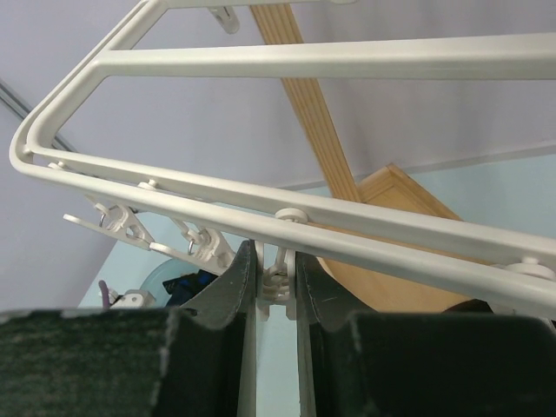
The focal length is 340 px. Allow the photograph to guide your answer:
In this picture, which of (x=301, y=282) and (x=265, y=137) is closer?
(x=301, y=282)

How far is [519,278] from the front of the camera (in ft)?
0.275

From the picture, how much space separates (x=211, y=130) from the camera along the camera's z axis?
2.495 ft

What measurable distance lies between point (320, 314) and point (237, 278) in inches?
1.34

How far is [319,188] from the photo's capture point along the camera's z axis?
79.6 centimetres

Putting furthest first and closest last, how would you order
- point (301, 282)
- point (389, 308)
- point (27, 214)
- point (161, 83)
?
point (27, 214) → point (161, 83) → point (389, 308) → point (301, 282)

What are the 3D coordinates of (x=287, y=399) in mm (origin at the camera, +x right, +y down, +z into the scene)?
(9, 283, 508)

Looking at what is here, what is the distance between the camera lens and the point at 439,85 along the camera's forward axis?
1.903 feet

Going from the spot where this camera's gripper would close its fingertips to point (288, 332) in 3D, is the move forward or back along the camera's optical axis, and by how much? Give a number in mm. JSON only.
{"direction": "forward", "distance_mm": 430}

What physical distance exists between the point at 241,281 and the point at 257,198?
3.4cm

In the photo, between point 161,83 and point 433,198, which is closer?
point 433,198

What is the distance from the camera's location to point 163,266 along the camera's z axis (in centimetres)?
70.5

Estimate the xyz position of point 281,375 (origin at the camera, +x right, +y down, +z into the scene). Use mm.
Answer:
(0, 261, 535)

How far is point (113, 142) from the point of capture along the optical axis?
0.844 m

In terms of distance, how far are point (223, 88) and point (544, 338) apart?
0.702 metres

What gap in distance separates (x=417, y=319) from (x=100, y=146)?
97.8 centimetres

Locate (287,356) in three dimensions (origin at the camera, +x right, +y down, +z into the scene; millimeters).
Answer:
(10, 238, 553)

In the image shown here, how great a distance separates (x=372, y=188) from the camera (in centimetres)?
68.1

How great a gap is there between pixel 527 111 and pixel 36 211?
1068mm

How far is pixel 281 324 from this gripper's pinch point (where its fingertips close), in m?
0.481

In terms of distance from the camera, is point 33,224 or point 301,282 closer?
point 301,282

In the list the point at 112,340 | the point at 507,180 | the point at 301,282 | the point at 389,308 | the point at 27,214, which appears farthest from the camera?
the point at 27,214

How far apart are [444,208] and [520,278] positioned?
524mm

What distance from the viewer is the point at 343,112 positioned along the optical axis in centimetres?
65.4

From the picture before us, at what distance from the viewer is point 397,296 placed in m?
0.540

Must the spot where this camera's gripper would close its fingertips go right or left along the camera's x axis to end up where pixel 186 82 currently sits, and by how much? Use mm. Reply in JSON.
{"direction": "left", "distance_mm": 190}

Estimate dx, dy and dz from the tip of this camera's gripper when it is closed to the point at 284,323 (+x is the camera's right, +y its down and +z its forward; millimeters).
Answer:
(6, 180, 444)
